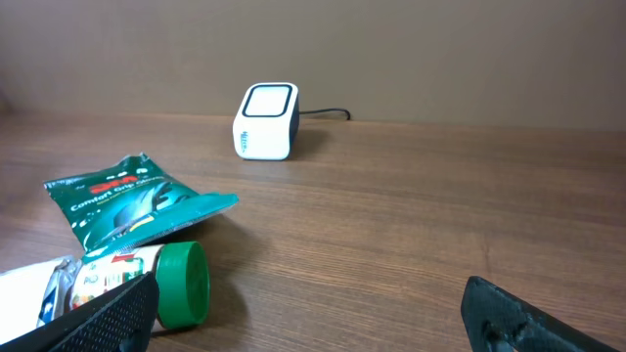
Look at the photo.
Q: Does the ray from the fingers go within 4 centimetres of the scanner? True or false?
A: false
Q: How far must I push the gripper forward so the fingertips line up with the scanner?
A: 39.4 centimetres
